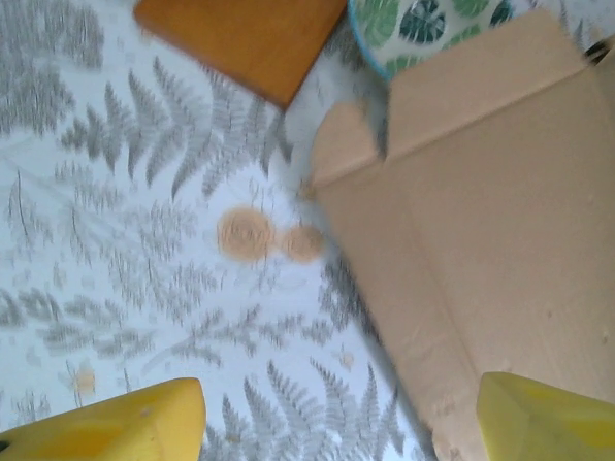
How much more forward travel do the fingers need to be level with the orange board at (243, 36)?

24.9 cm from the fingertips.

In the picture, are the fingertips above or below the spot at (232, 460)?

The fingertips appear above the spot at (232, 460) in the picture.

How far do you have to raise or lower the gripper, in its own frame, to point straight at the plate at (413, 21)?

9.6 cm up in the wrist view.

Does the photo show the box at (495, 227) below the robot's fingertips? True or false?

False.

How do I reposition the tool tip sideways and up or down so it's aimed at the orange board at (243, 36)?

Approximately 6.7 cm to the left and 8.3 cm up.

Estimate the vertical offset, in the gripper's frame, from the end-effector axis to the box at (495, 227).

In the gripper frame, the vertical correction needed to align with the box at (495, 227) is 3.0 cm down.

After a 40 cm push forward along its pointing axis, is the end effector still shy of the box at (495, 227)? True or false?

False

